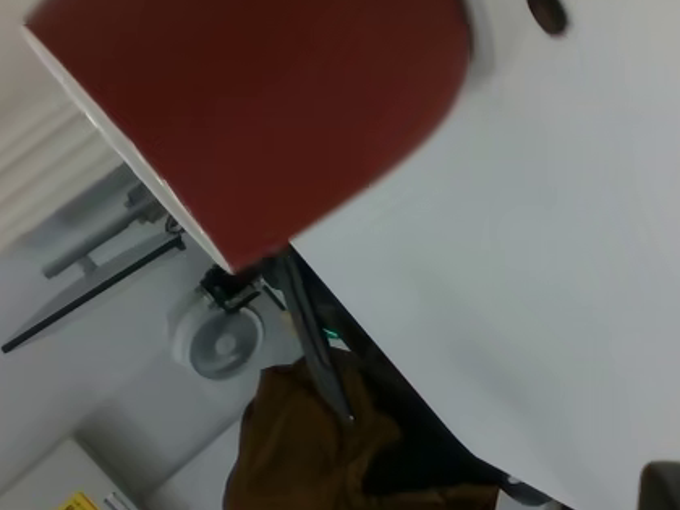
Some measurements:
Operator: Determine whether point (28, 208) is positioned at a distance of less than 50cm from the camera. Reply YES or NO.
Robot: NO
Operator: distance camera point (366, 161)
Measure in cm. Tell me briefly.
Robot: Point (366, 161) appears at a camera distance of 25.1cm.
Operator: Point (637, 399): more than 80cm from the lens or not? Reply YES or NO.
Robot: NO
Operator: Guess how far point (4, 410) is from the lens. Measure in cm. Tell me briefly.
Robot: In this image, the depth of point (4, 410) is roughly 294.0cm.
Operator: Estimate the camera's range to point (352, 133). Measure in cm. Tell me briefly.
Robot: Seen from the camera, point (352, 133) lies at a depth of 24.1cm.
